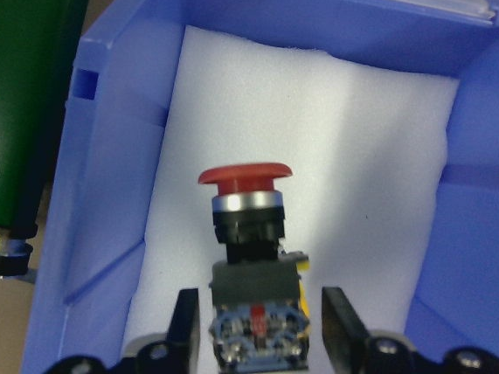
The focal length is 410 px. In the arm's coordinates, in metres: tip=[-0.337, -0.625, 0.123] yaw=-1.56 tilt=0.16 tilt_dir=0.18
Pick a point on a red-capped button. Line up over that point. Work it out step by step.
Red-capped button: pixel (254, 176)
Where the gripper would land: (259, 310)
Offset right in the image ≈ -0.001 m
Offset up in the image ≈ 0.052 m
Image right, in the arm's axes = (cos(yaw), sin(yaw)) = (cos(-1.56), sin(-1.56)) = (0.011, -1.000)
Image up, in the arm's axes = (-sin(yaw), cos(yaw)) = (1.000, 0.011)
Move = offset right * image right + offset up * image up = -0.001 * (0.011, -1.000) + 0.052 * (1.000, 0.011) = (0.052, 0.002) m
New position = tip + move = (-0.337, -0.625) + (0.052, 0.002) = (-0.285, -0.623) m
Distance to move = sqrt(0.052^2 + 0.002^2) = 0.052 m
Lined up before moving (within 0.02 m)? 0.052 >= 0.02, so no
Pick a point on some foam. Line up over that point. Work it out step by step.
Foam: pixel (356, 129)
Where the gripper would land: (259, 310)
Offset right in the image ≈ 0.061 m
Offset up in the image ≈ 0.079 m
Image right, in the arm's axes = (cos(yaw), sin(yaw)) = (cos(-1.56), sin(-1.56)) = (0.011, -1.000)
Image up, in the arm's axes = (-sin(yaw), cos(yaw)) = (1.000, 0.011)
Move = offset right * image right + offset up * image up = 0.061 * (0.011, -1.000) + 0.079 * (1.000, 0.011) = (0.080, -0.060) m
New position = tip + move = (-0.337, -0.625) + (0.080, -0.060) = (-0.257, -0.685) m
Distance to move = sqrt(0.080^2 + (-0.060)^2) = 0.100 m
Lined up before moving (within 0.02 m)? 0.100 >= 0.02, so no
